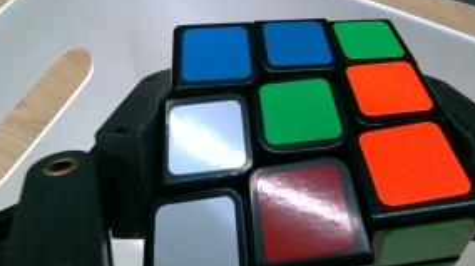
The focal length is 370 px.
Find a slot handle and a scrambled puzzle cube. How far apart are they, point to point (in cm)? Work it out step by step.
Slot handle: at (24, 122), depth: about 28.7 cm
Scrambled puzzle cube: at (300, 126), depth: about 7.8 cm
Gap in the image plane: about 19.7 cm
Depth gap = 28.7 - 7.8 = 20.9 cm
Distance = sqrt(gap in the image plane^2 + depth gap^2) = sqrt(19.7^2 + 20.9^2) = 28.7 cm
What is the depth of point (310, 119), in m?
0.079
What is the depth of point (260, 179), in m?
0.070
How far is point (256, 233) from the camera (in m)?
0.064
